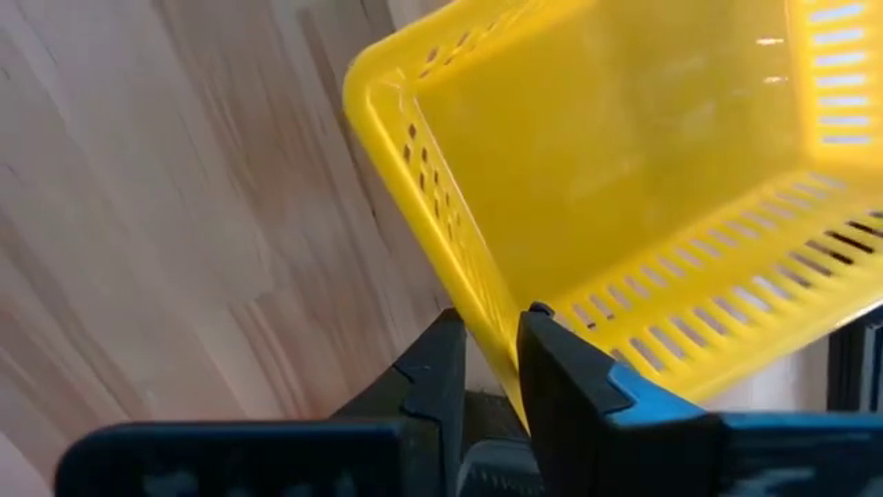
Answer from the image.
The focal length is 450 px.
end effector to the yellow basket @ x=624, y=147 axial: 0.102 m
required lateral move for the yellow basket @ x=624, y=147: Right
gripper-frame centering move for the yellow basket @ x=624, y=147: Right: 0.065 m, up: 0.030 m
